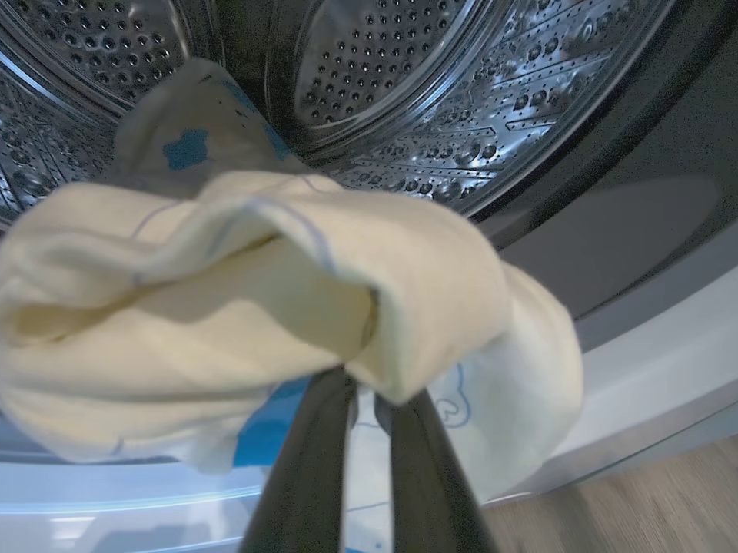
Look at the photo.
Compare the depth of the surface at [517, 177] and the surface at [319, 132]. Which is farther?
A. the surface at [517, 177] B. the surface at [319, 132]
B
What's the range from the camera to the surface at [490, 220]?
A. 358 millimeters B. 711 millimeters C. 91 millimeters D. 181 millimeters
D
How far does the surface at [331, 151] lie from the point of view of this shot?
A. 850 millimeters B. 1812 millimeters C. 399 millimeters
C
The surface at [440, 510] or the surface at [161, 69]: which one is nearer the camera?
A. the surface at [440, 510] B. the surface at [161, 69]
A
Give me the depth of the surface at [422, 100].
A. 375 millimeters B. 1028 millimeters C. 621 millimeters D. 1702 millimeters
A
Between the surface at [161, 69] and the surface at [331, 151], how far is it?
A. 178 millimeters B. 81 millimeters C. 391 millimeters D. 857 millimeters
A
